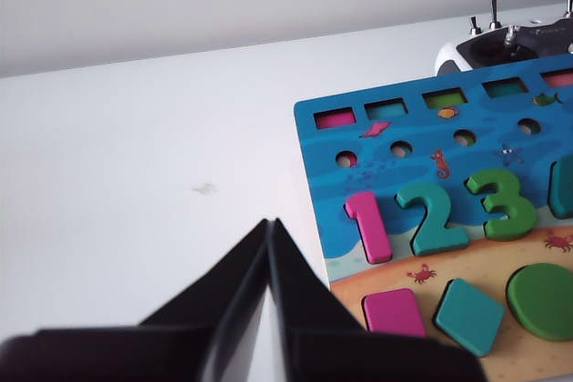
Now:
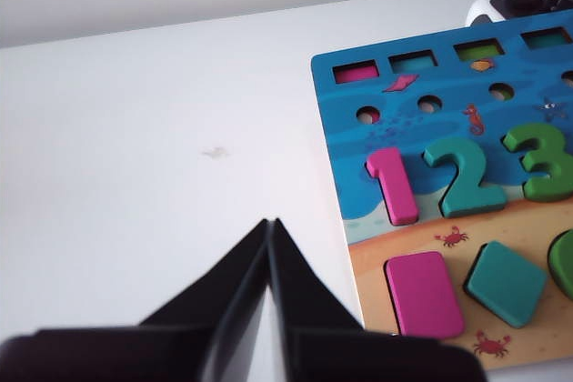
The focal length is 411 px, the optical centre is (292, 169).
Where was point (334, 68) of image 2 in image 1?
[315, 114]
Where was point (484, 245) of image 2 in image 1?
[450, 281]
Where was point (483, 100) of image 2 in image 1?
[448, 145]
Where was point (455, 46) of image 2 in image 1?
[423, 95]
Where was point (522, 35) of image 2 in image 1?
[483, 84]
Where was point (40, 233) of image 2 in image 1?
[36, 271]
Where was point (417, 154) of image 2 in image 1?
[390, 196]
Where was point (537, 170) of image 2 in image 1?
[496, 211]
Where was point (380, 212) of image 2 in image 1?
[358, 251]
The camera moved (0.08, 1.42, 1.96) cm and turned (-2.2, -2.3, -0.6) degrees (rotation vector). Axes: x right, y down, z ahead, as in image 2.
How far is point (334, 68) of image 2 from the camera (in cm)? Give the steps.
Match in image 1: (315, 114)
Lens distortion: small
Without the rotation = (315, 114) rotated by (2.2, 2.3, 0.6) degrees = (332, 98)
Disparity in y = 98 − 68 = 30 px
Pixels from centre = 98 − 169 = -71 px
Depth = (focal length × move down − pixels from centre × move ahead) ÷ disparity = (411 × 1.42 − (-71) × 1.96) ÷ 30 = (583.62 − (-139.16)) ÷ 30 = 722.78 ÷ 30 = 24.1 cm
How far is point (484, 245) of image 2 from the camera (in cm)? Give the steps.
Match in image 1: (450, 281)
Lens distortion: small
Without the rotation = (450, 281) rotated by (2.2, 2.3, 0.6) degrees = (466, 268)
Disparity in y = 268 − 245 = 23 px
Pixels from centre = 268 − 169 = 99 px
Depth = (focal length × move down − pixels from centre × move ahead) ÷ disparity = (411 × 1.42 − 99 × 1.96) ÷ 23 = (583.62 − 194.04) ÷ 23 = 389.58 ÷ 23 = 16.9 cm
